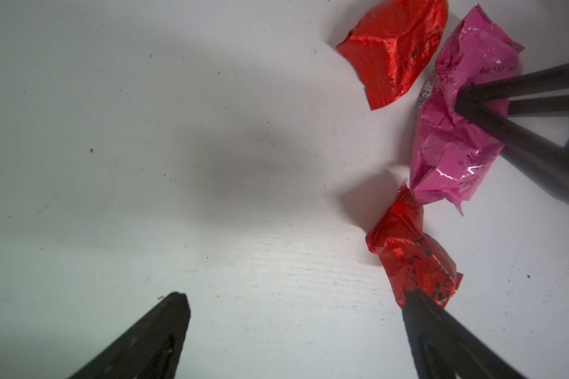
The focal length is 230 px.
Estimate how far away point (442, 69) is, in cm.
15.1
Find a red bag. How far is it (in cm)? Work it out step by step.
Location: (389, 47)
Endpoints: (368, 11), (429, 60)
Apparent span = √((429 - 368)² + (60 - 11)²) = 78 px
Real span ≈ 5.0 cm
Distance from the camera = focal length × real span / apparent span = 230 × 5.0 / 78 = 14.7 cm
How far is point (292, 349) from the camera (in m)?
0.17
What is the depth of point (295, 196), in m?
0.16
